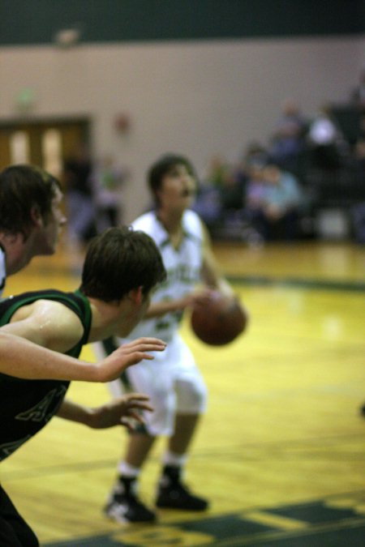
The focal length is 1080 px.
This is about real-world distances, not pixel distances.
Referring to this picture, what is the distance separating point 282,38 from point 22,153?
617 centimetres

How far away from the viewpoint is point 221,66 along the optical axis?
23266mm

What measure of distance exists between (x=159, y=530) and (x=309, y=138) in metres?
16.2

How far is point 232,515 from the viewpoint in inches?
196

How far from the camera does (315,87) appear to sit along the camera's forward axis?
79.3 ft

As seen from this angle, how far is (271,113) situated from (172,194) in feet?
62.7

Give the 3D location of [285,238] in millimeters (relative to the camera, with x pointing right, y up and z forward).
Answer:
(1890, 637, 19688)

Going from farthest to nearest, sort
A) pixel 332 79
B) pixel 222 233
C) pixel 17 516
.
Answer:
pixel 332 79 > pixel 222 233 > pixel 17 516

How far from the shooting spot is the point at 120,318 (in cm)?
317

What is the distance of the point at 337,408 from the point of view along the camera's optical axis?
716 centimetres

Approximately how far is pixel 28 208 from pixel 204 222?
16.9m

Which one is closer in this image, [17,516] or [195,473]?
[17,516]

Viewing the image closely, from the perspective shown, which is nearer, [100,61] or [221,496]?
[221,496]

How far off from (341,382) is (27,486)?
126 inches

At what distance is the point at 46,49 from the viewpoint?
70.4 ft

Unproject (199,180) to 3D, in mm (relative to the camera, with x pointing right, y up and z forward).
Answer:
(376, 2012, 23234)

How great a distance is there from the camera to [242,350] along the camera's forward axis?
383 inches

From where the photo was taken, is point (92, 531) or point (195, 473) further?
point (195, 473)

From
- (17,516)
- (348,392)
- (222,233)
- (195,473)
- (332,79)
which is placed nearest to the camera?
(17,516)

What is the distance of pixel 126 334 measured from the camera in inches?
129

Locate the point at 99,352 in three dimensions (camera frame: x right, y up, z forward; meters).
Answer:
(-0.39, -0.37, 5.07)

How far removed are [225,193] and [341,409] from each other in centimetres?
1332

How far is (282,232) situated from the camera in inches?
773
